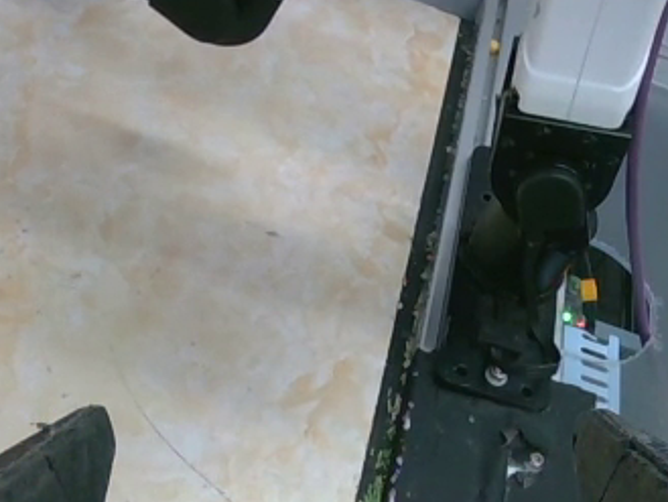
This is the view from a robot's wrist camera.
For this image, determine the depth of the spot at pixel x=92, y=466. Give it in centimetres. 13.7
For this image, determine the depth of the spot at pixel x=51, y=364. Give it in centimetres. 39.9
For this image, determine the depth of the spot at pixel x=650, y=482. Give it in centimetres. 10.9
For this image, determine the depth of the spot at pixel x=13, y=151. Give it in centimetres. 47.4
